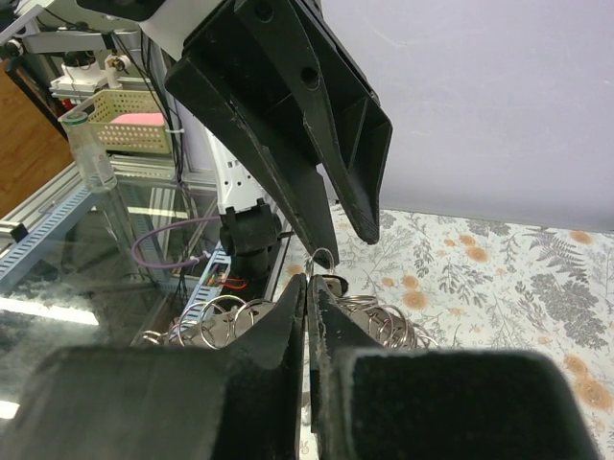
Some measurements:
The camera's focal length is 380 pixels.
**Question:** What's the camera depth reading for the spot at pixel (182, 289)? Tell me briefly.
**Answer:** Maybe 63.5 cm.

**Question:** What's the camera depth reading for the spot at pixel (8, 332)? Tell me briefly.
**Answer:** Maybe 56.3 cm.

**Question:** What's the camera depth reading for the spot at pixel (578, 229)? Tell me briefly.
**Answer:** Maybe 78.9 cm.

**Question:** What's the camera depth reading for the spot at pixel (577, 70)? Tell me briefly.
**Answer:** Maybe 64.6 cm.

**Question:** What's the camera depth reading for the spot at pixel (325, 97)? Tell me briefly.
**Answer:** Maybe 16.9 cm.

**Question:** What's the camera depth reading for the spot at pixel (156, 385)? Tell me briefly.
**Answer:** Maybe 3.2 cm.

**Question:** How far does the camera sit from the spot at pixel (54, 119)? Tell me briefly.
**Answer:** About 149.5 cm.

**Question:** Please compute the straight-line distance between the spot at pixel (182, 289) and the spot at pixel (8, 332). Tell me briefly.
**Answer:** I'd say 25.9 cm.

